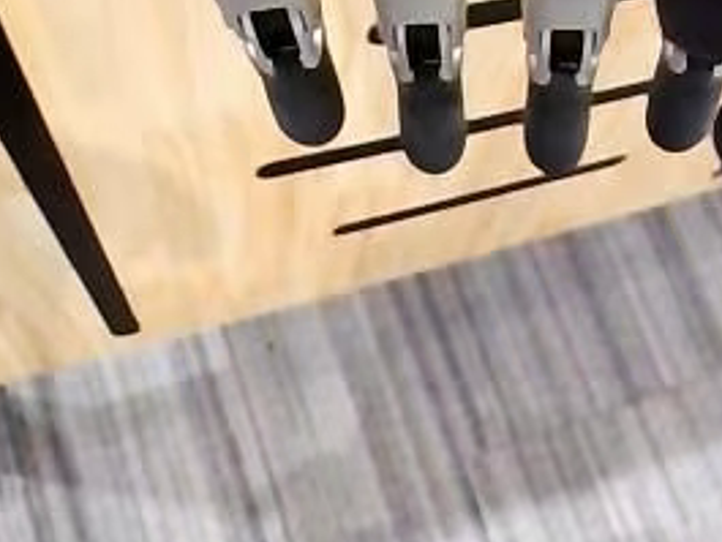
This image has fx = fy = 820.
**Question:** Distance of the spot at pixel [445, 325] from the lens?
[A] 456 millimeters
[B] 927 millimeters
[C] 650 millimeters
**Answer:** C

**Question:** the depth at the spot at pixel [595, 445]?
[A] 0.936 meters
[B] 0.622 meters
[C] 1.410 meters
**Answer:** B

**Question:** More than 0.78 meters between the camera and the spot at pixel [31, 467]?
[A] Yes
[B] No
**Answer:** B

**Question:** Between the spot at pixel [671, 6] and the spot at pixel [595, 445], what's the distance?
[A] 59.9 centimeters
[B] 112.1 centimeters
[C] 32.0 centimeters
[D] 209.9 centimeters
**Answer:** A

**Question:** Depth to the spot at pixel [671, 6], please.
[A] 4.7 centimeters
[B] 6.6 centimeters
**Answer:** B

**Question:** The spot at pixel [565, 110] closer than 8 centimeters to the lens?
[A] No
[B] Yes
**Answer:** A

